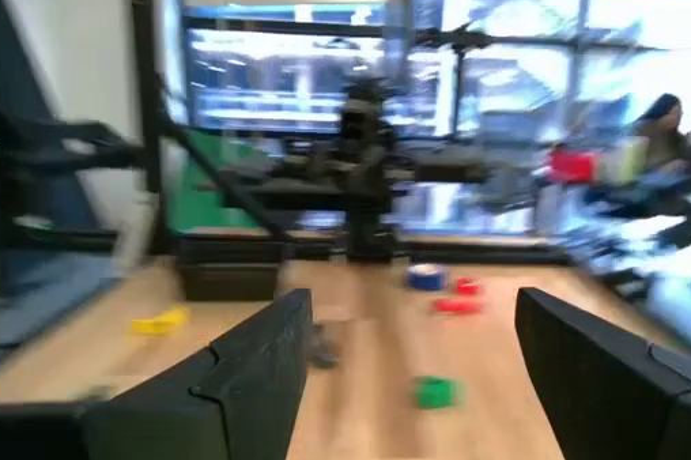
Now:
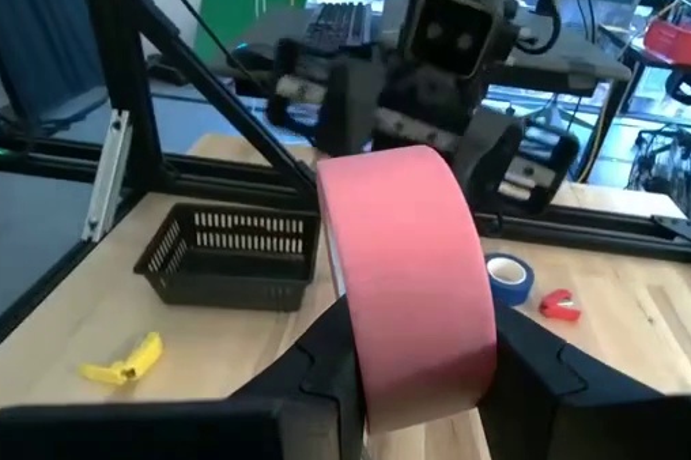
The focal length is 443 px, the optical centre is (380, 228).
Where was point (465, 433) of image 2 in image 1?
[398, 340]
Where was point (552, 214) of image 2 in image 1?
[459, 246]
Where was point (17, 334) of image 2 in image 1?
[79, 317]
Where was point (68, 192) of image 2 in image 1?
[99, 259]
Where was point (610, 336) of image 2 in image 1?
[501, 298]
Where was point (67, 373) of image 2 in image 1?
[119, 330]
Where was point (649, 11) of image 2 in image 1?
[551, 149]
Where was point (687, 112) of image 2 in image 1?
[605, 224]
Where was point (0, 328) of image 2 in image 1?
[67, 315]
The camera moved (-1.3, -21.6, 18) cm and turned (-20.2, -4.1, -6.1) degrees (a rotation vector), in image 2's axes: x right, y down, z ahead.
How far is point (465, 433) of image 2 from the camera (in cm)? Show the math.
In image 1: (398, 340)
Lens distortion: small
Corrected for the turn = (398, 340) rotated by (20.2, 4.1, 6.1) degrees = (426, 185)
Parallax in y = 185 - 433 = -248 px
Pixels from centre = 185 - 228 = -43 px
Depth = (focal length * move down - pixels from centre * move ahead) / parallax = (443 * (-21.6) - (-43) * 18) / (-248) = (-9568.8 - (-774)) / (-248) = -8794.8 / (-248) = 35.5 cm
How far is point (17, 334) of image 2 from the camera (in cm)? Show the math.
In image 1: (79, 317)
Lens distortion: small
Corrected for the turn = (79, 317) rotated by (20.2, 4.1, 6.1) degrees = (123, 129)
Parallax in y = 129 - 334 = -205 px
Pixels from centre = 129 - 228 = -99 px
Depth = (focal length * move down - pixels from centre * move ahead) / parallax = (443 * (-21.6) - (-99) * 18) / (-205) = (-9568.8 - (-1782)) / (-205) = -7786.8 / (-205) = 38.0 cm
